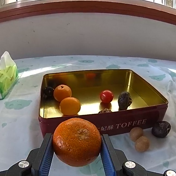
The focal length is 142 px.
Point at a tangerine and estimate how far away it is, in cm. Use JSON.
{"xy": [76, 142], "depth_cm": 10.1}
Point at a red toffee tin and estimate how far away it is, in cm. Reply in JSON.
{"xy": [133, 124], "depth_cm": 22.8}
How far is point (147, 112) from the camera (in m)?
0.220
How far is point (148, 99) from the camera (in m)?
0.300
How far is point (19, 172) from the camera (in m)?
0.069
